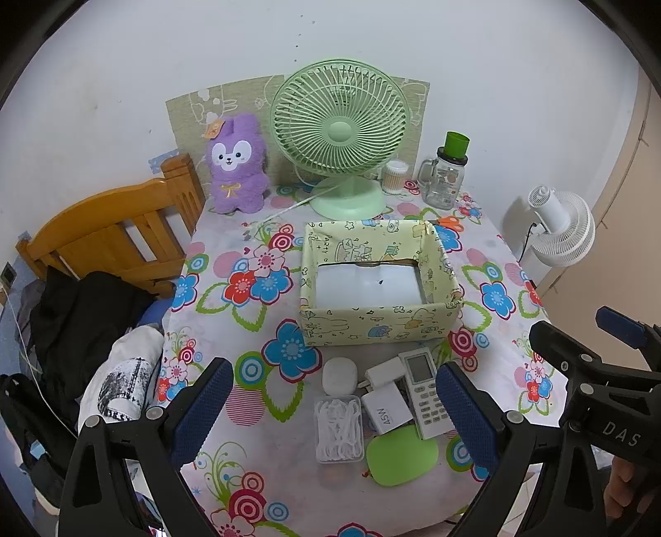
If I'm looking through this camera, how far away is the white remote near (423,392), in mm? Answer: about 288 mm
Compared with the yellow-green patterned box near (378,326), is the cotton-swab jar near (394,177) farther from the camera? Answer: yes
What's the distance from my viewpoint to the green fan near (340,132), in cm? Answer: about 31.9 cm
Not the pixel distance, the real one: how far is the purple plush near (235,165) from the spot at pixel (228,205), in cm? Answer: about 9.9 cm
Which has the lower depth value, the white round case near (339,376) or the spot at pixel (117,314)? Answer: the white round case near (339,376)
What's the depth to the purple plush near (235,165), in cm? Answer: about 45.2 cm
